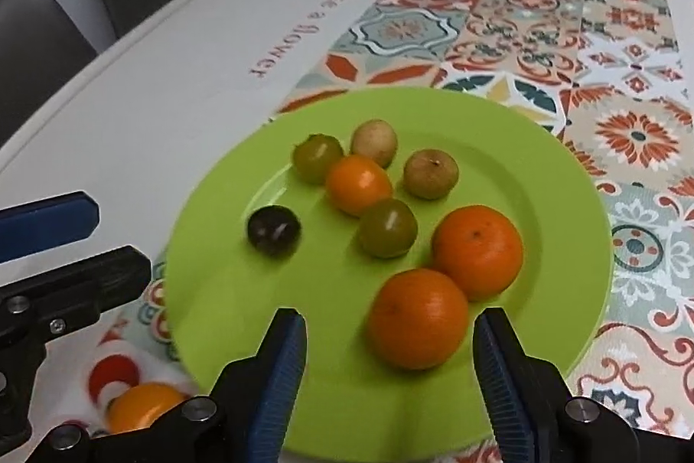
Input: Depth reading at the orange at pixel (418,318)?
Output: The image puts the orange at pixel (418,318) at a depth of 170 millimetres.
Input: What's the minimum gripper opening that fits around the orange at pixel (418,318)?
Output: The estimated width of the orange at pixel (418,318) is 38 millimetres.
